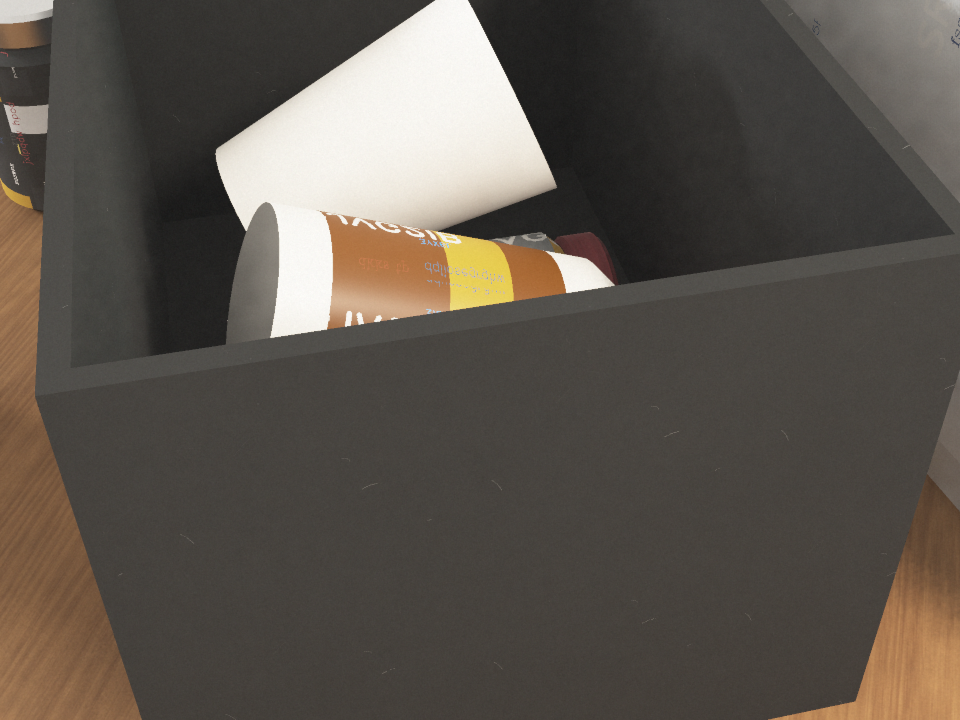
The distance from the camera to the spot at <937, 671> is 39.9 centimetres.
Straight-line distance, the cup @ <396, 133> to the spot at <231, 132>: 17.2 centimetres.
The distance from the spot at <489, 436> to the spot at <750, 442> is 6.4 centimetres.
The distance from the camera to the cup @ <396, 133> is 40.3 centimetres.
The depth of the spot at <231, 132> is 55.2 centimetres.
